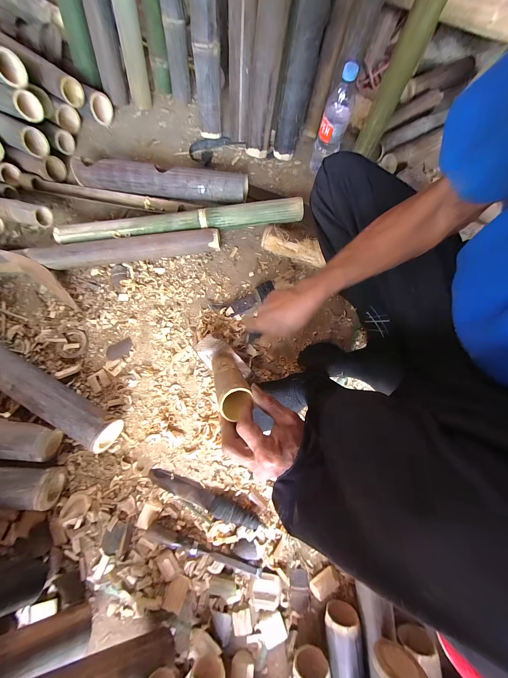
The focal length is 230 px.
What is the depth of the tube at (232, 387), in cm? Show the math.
Edge pixels: (223, 351), (237, 422)
Physical span ≈ 13.0 cm
Span in pixels = √((237 − 223)² + (422 − 351)²) = 72 px
Depth = focal length × physical span ÷ span in pixels = 230 × 13.0 ÷ 72 = 41.5 cm
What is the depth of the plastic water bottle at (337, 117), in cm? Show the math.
Edge pixels: (349, 60), (315, 173)
Physical span ≈ 31.4 cm
Span in pixels = √((349 − 315)² + (173 − 60)²) = 118 px
Depth = focal length × physical span ÷ span in pixels = 230 × 31.4 ÷ 118 = 61.2 cm
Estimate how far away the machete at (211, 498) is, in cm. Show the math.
Edge pixels: (153, 468), (257, 529)
Physical span ≈ 26.0 cm
Span in pixels = √((257 − 153)² + (529 − 468)²) = 121 px
Depth = focal length × physical span ÷ span in pixels = 230 × 26.0 ÷ 121 = 49.4 cm
